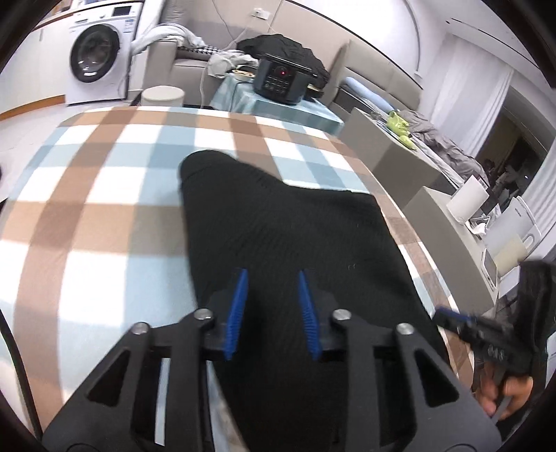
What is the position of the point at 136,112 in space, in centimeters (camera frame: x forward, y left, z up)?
(33.1, 27.1, 21.7)

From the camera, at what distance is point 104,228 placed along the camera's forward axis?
0.17m

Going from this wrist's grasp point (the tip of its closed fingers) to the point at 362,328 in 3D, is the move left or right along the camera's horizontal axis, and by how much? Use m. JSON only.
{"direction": "right", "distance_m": 0.034}

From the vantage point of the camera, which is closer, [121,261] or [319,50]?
[121,261]

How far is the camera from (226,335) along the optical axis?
0.231 ft

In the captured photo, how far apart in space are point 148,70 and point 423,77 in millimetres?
4591

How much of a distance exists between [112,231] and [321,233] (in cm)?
22.2

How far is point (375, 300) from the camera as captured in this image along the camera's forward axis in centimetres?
19.2

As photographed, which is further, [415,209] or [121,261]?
[415,209]

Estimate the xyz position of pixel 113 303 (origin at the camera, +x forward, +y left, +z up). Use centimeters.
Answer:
(13.3, 13.1, -6.9)

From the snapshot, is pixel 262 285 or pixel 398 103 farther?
pixel 398 103

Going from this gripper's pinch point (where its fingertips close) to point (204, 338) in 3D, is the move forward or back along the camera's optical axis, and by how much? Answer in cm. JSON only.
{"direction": "back", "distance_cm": 6.3}

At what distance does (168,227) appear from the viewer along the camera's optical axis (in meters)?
0.20

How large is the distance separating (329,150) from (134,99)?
5.574ft

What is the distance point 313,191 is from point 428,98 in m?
4.60

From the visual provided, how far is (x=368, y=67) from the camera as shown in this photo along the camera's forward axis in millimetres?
2341

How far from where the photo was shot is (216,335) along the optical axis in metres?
0.07

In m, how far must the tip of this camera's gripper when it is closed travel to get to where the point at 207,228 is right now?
0.07

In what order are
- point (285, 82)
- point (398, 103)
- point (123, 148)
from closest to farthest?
point (123, 148) → point (285, 82) → point (398, 103)

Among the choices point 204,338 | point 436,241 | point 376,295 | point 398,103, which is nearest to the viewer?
point 204,338

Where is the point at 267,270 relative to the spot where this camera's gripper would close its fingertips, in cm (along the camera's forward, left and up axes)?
(3.0, 0.2, -0.4)

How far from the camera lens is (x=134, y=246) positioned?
0.17m

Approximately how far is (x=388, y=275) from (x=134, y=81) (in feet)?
6.34

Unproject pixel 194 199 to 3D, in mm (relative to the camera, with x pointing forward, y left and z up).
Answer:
(190, 71, 19)

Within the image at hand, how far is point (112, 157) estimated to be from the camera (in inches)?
9.21

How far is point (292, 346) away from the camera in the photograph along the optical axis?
0.13 meters

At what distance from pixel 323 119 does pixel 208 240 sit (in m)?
1.15
